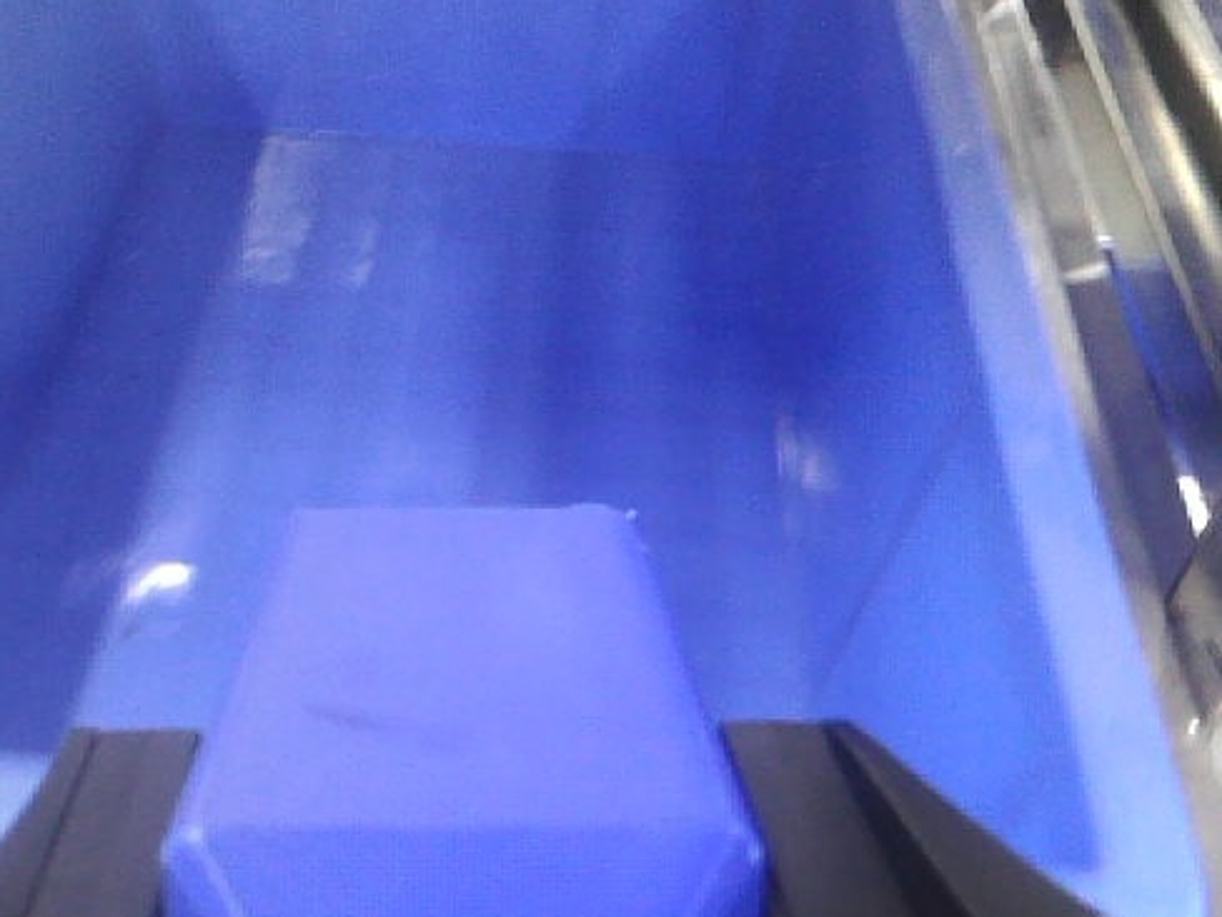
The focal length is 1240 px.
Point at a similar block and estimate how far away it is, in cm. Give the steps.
Location: (462, 767)
Edges: (181, 810), (747, 810)
Apparent size = 747 − 181 = 566 px
Actual size ≈ 4.0 cm
Distance = focal length × actual size ÷ apparent size = 1240 × 4.0 ÷ 566 = 8.8 cm
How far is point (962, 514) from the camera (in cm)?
31.2
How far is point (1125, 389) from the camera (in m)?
0.544
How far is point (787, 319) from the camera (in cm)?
53.1
